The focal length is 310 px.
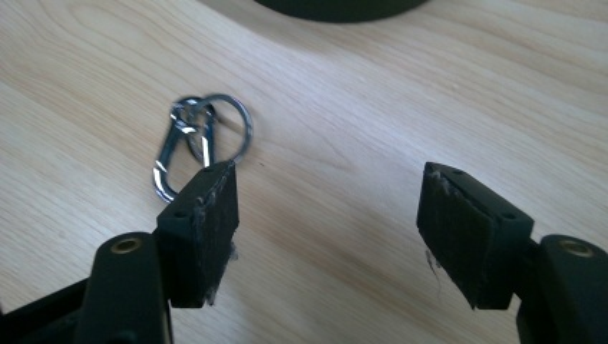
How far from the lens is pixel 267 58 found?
0.141 metres

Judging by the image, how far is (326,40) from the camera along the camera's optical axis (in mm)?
144

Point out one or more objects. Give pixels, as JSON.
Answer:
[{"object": "keyring", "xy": [197, 144]}]

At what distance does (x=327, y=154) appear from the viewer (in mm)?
131

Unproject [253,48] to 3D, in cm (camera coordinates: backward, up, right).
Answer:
(-14.2, 5.7, -2.3)

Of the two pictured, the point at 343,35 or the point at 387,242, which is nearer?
the point at 387,242

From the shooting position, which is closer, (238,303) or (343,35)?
(238,303)

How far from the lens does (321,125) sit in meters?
0.134

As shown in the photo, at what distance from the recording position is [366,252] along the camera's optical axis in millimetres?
122

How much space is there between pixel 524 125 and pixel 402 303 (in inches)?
3.66

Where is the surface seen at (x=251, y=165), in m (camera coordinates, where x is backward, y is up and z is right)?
(-0.129, 0.003, -0.021)

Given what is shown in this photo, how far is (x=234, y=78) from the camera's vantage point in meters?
0.139

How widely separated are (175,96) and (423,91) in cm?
11.0

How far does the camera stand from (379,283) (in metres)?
0.119

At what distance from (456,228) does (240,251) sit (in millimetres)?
78

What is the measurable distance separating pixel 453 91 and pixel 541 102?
0.039 metres

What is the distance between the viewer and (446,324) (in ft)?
0.380
